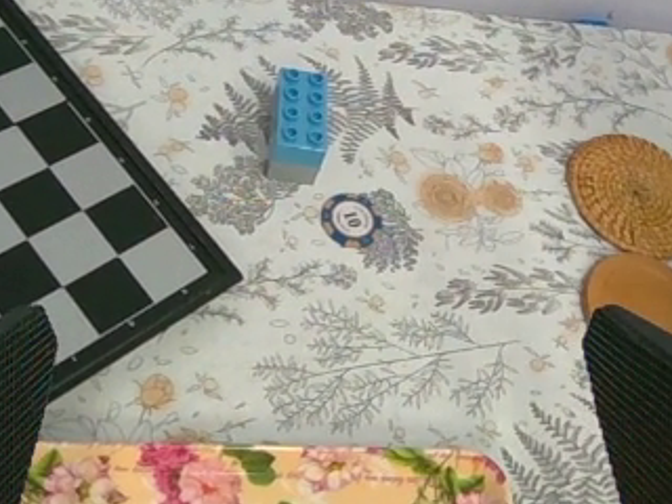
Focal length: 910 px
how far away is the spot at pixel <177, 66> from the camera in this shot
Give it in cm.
61.2 cm from the camera.
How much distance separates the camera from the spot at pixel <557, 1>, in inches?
Roughly 28.7 in from the viewpoint.
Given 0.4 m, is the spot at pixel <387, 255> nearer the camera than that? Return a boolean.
false
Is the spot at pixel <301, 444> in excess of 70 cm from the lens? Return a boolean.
false
